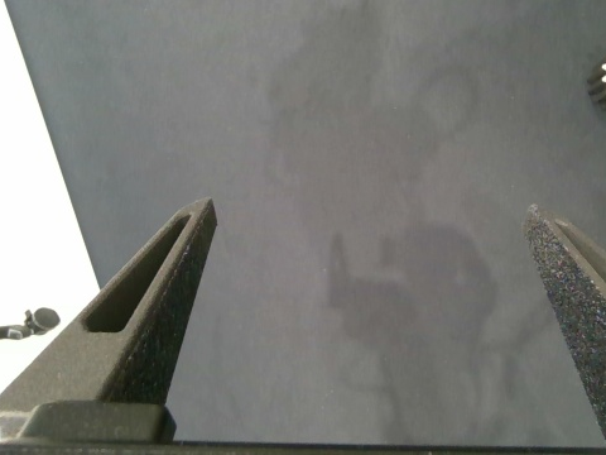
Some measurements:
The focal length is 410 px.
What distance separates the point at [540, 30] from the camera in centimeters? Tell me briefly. 29.1 cm.
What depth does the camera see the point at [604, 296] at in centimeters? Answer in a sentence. It's 8.1 cm away.
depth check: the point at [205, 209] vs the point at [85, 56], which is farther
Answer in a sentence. The more distant is the point at [85, 56].
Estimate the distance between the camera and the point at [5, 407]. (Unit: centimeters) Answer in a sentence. I'd say 6.7 cm.
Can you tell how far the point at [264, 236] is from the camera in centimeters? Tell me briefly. Estimated at 35.7 cm.
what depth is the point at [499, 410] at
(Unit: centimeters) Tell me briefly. Around 31.0 cm.
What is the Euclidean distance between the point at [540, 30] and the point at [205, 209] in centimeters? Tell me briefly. Straight line: 30.4 cm.
